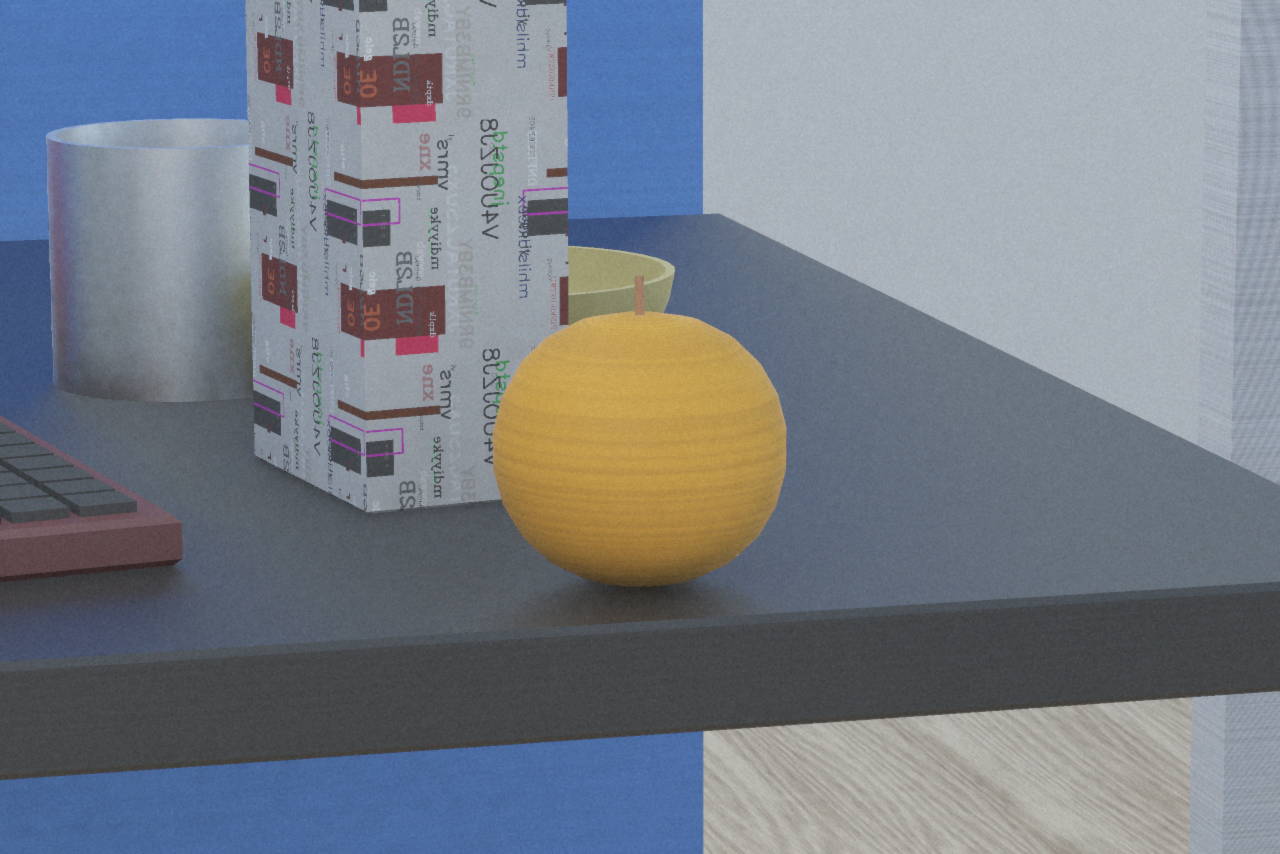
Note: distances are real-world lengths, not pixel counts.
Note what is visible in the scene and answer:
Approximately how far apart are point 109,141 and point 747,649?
0.446 meters

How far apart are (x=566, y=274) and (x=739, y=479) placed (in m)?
0.154

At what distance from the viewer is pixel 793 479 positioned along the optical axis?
126.1 centimetres

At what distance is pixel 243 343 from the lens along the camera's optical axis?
1395 mm

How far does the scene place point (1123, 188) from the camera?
472.9cm

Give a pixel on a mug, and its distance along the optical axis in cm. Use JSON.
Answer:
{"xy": [151, 260], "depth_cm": 138.3}

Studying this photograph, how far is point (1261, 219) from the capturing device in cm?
254.6

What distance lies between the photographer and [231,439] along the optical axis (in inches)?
52.24

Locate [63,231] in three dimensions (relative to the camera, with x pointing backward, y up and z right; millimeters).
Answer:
(-1400, 65, -190)

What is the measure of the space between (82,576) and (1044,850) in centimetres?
248.5

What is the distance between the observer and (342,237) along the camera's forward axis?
1213mm

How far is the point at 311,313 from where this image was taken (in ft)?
4.072

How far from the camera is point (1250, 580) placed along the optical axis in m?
1.125

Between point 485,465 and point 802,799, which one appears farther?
point 802,799

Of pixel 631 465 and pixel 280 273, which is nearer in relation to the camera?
pixel 631 465

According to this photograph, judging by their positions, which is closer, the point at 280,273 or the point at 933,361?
the point at 280,273

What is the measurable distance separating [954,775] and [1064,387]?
2.398 metres

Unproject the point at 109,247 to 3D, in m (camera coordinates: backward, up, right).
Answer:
(-1.386, 0.059, -0.174)
